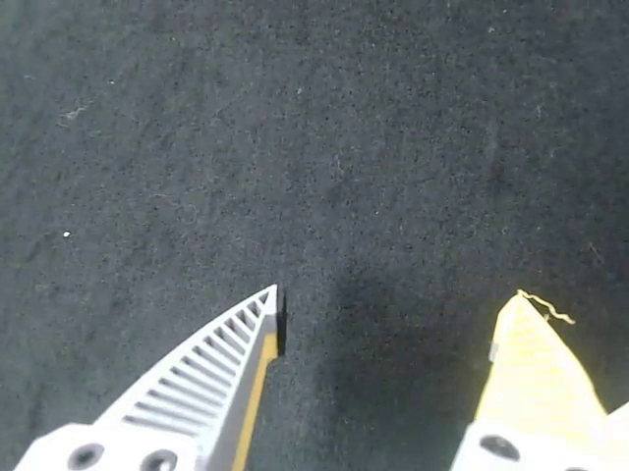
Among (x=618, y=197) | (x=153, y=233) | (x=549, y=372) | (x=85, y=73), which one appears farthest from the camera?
(x=85, y=73)

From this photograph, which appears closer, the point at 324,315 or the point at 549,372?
the point at 549,372

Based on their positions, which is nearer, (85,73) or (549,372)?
(549,372)

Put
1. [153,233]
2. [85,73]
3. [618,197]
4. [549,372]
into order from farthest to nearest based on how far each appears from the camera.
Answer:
1. [85,73]
2. [153,233]
3. [618,197]
4. [549,372]

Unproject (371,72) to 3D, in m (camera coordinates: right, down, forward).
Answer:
(0.025, -0.058, 0.165)

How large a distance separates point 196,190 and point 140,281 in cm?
3.9

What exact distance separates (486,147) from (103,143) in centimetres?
14.4

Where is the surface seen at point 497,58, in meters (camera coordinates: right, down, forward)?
(0.068, -0.061, 0.159)

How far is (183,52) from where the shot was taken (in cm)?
18.0

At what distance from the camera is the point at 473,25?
16.3 cm

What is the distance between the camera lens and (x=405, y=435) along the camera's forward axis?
13.7cm

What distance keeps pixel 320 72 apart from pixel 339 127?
0.078ft

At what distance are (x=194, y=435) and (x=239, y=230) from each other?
8.9 cm

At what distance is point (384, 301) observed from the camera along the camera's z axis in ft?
0.482

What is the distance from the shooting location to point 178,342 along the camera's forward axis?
0.509ft

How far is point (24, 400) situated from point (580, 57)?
229 millimetres

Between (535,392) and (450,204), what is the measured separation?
7.7 cm

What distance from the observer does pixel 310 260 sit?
0.154 metres

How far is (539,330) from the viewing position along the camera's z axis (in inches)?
3.90

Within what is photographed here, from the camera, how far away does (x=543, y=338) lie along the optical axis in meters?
0.097

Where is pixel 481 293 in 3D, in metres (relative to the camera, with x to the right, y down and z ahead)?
(0.056, 0.020, 0.143)

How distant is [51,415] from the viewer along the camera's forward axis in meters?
0.157
